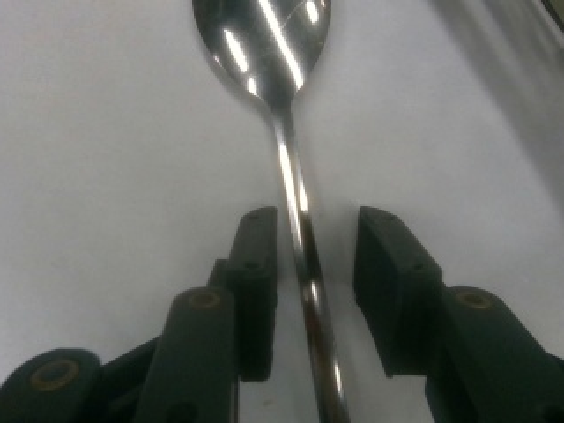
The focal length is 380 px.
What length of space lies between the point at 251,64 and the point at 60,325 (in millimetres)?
98

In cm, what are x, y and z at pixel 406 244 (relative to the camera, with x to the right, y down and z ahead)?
(2.5, 0.7, 7.8)

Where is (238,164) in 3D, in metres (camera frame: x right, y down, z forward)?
(-0.013, -0.014, 0.112)

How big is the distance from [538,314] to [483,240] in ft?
0.091

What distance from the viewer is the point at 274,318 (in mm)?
77

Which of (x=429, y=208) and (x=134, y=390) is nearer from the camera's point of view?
(x=134, y=390)

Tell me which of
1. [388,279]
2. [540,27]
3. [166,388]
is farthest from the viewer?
[540,27]

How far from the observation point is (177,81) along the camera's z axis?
0.110 metres

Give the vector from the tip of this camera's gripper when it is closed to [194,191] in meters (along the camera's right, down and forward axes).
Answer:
(-0.035, -0.015, 0.001)

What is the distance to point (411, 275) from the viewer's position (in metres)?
0.069

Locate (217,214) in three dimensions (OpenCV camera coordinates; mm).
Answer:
(-19, 1, 113)

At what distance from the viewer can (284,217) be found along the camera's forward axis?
0.113 meters

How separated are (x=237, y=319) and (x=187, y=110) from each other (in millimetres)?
67

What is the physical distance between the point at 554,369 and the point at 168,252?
0.095m

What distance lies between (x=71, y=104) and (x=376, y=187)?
0.093 m

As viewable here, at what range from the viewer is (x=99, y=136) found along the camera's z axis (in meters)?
0.112

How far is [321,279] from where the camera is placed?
112 mm

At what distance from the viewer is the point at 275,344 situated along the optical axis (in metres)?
0.116

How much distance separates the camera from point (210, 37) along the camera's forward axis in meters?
0.107

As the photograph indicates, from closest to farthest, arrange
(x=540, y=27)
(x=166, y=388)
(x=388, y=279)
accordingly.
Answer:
(x=166, y=388), (x=388, y=279), (x=540, y=27)

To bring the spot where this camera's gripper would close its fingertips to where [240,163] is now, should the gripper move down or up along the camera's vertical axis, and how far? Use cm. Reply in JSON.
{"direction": "up", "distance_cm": 2.3}

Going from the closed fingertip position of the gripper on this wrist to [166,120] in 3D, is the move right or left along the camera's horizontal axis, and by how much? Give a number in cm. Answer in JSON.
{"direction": "left", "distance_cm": 4.3}

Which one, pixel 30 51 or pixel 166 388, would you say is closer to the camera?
pixel 166 388

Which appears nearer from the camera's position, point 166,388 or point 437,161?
point 166,388

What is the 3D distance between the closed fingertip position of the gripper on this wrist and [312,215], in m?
0.007

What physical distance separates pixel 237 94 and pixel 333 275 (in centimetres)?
6.0

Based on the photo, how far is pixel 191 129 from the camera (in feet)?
0.366
